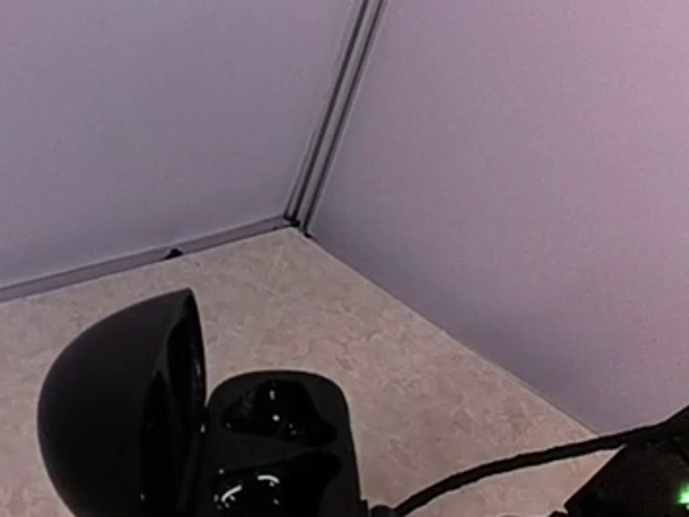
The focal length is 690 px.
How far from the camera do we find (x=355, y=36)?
0.916 metres

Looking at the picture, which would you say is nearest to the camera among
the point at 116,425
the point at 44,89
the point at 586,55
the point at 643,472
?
the point at 116,425

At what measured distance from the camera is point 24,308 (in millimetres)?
623

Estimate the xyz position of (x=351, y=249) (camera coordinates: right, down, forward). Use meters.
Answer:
(0.010, -0.013, 1.024)

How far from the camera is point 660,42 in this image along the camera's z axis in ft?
2.342

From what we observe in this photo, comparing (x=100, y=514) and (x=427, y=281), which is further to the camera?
(x=427, y=281)

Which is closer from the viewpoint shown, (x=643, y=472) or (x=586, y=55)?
(x=643, y=472)

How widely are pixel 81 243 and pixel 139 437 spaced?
2.344ft

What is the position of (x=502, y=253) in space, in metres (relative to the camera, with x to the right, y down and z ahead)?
(0.205, -0.004, 0.888)

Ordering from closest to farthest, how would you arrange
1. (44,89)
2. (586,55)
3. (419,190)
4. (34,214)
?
1. (44,89)
2. (34,214)
3. (586,55)
4. (419,190)

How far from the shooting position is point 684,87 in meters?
0.712

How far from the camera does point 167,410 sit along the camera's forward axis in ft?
0.259

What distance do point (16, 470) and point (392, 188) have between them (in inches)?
25.26

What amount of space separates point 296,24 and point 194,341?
2.586ft

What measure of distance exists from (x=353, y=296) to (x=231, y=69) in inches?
12.46

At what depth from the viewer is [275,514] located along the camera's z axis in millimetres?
83

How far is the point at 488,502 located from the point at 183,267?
0.429 metres

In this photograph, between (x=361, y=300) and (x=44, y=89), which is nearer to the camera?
(x=44, y=89)

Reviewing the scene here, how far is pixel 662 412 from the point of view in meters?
0.806

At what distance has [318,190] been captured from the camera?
1032 millimetres

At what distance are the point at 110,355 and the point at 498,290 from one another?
86.1 centimetres

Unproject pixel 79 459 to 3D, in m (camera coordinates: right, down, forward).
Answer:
(-0.028, 0.022, 0.068)

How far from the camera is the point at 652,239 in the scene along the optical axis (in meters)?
0.774
